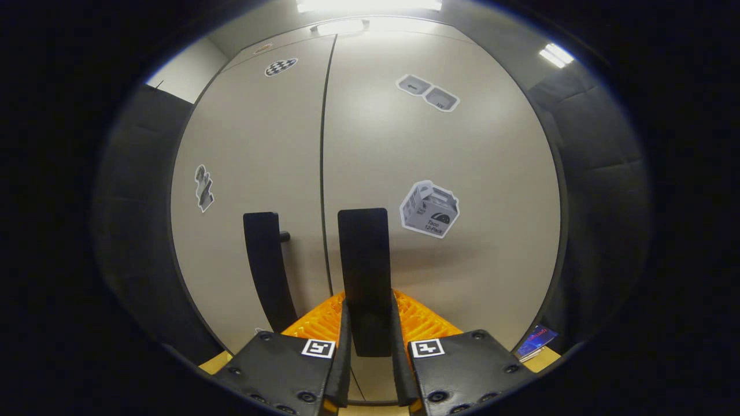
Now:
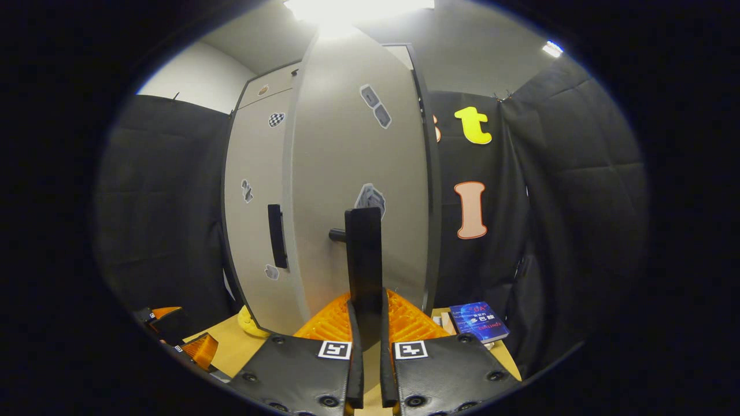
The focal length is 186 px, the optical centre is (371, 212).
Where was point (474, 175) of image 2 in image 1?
hidden
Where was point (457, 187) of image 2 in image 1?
hidden
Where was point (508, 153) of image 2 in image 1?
hidden
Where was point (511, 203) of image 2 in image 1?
hidden
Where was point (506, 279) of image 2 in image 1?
hidden
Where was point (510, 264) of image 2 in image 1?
hidden
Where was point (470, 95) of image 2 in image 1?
hidden
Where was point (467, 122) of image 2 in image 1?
hidden
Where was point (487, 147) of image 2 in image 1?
hidden
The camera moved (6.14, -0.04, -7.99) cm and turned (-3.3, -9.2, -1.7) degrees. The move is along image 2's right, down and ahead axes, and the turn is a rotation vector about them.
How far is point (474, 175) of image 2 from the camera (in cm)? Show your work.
Match in image 1: hidden, so can't triangulate
Depth ≈ 83.1 cm
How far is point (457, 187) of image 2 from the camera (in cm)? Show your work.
Match in image 1: hidden, so can't triangulate
Depth ≈ 85.2 cm
